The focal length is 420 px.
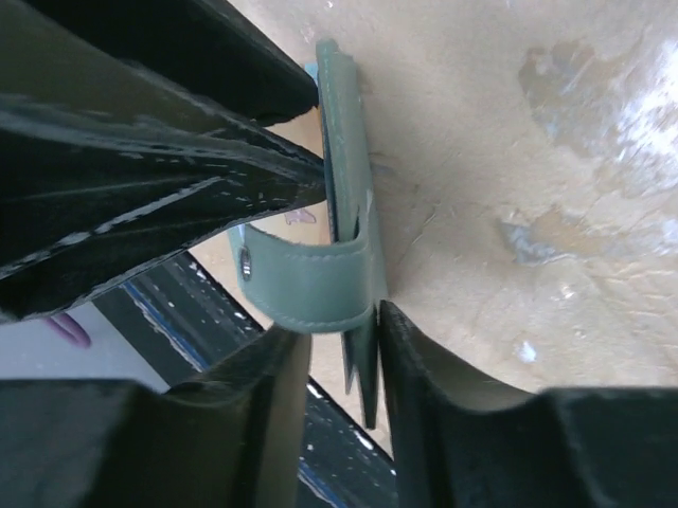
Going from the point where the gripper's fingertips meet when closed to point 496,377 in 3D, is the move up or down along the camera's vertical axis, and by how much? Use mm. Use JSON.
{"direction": "down", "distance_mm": 33}

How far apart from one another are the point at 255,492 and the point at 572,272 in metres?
0.131

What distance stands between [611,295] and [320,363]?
0.144 m

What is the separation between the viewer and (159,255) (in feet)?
0.320

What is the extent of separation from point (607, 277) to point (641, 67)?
0.067 meters

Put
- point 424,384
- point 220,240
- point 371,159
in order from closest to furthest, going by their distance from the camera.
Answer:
point 424,384, point 371,159, point 220,240

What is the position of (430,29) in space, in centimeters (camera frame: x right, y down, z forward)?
(2.8, -7.8, 14.0)

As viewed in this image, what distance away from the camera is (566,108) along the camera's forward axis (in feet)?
0.429

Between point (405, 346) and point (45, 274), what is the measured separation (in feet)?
0.264

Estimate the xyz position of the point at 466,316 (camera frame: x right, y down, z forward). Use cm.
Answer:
(5.1, 2.4, 17.7)

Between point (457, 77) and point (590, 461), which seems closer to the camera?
point (590, 461)

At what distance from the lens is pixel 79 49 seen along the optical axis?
0.053 metres

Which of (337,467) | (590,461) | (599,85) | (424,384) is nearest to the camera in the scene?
(590,461)

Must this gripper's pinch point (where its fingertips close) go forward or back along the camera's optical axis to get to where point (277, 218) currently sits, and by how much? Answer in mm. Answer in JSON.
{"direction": "forward", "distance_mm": 53}

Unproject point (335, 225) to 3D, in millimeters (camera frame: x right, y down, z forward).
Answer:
(-3, -8, 99)

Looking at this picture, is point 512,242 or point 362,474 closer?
point 512,242

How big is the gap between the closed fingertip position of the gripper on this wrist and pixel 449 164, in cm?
6.7

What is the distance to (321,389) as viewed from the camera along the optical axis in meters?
0.238

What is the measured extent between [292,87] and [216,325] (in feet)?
0.590

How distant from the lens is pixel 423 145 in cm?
15.7

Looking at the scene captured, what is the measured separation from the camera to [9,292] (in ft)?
0.264

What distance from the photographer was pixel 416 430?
62 mm

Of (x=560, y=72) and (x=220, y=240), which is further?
(x=220, y=240)

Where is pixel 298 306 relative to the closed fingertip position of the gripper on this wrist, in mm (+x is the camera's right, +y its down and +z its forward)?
(-10, -7, -53)

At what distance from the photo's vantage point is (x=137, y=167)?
0.240ft

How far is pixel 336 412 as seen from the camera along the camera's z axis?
0.238 m

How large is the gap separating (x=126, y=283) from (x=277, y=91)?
224 millimetres
